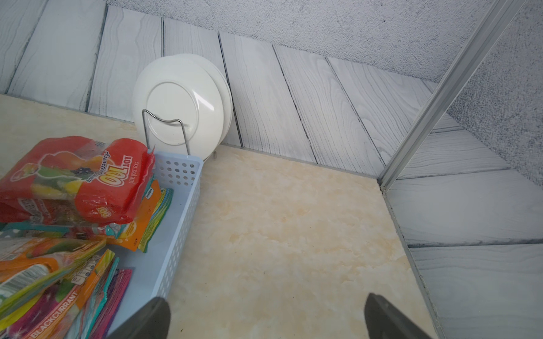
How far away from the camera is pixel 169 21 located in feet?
1.534

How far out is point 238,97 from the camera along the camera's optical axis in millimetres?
525

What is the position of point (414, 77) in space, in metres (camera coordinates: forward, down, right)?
(0.487, -0.195, 0.325)

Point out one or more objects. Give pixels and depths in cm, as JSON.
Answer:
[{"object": "red bag", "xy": [74, 180], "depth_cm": 25.5}]

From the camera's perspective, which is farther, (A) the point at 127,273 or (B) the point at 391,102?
(B) the point at 391,102

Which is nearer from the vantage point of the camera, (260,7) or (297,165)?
(260,7)

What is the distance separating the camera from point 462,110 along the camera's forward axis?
0.445 m

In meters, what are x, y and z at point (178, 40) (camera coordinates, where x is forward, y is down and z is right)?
(0.482, -0.271, -0.211)

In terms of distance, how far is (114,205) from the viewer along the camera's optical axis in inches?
10.20

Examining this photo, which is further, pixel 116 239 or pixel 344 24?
pixel 344 24

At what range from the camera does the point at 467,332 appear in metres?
0.332

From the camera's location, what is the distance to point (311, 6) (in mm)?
422

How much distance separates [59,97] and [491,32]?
40.71 inches

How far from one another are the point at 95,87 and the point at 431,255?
2.974 feet

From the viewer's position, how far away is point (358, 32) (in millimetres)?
445

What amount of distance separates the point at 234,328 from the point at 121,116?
23.21 inches

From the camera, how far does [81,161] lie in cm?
28.1

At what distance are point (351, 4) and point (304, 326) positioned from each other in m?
0.533
